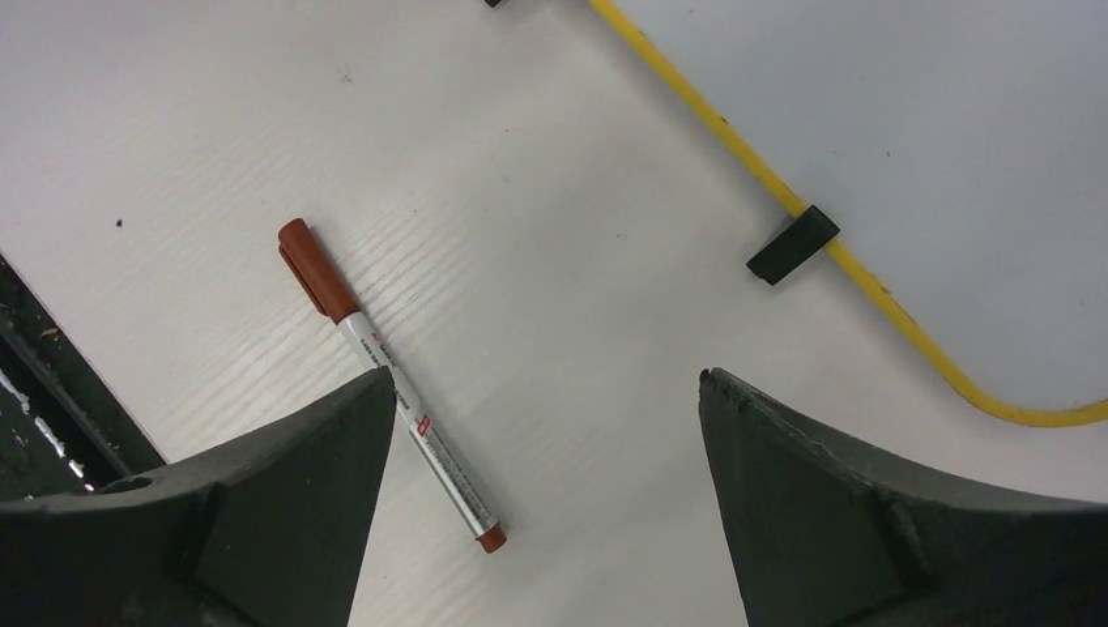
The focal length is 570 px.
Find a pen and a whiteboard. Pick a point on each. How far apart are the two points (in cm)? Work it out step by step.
Pen: pixel (306, 257), depth ≈ 20.6 cm
Whiteboard: pixel (917, 110), depth ≈ 16.5 cm
Gap in the image plane ≈ 20.2 cm
Depth gap = 20.6 − 16.5 = 4.1 cm
Total distance = √(gap in the image plane² + depth gap²) = √(20.2² + 4.1²) = 20.6 cm
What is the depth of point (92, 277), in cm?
21.1
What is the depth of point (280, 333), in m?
0.212
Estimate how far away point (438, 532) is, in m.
0.207
